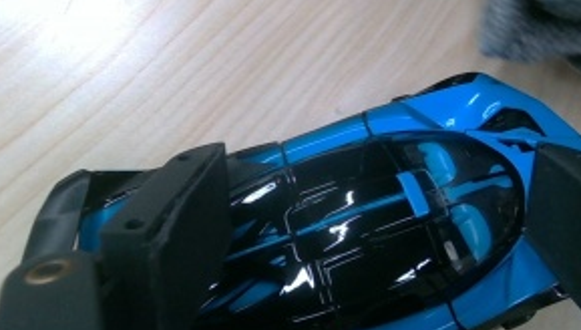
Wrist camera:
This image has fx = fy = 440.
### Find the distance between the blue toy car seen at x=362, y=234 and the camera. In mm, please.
88

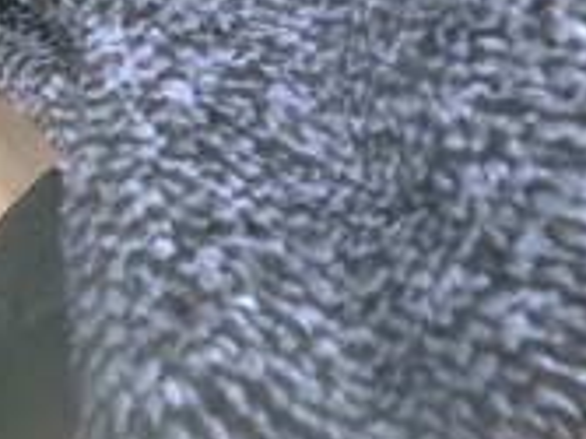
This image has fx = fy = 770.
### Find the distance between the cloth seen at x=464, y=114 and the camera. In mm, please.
45

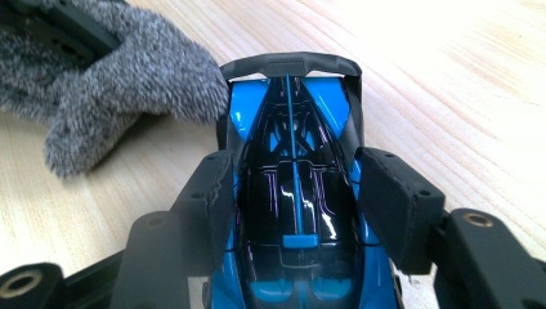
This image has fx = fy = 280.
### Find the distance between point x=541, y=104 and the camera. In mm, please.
154

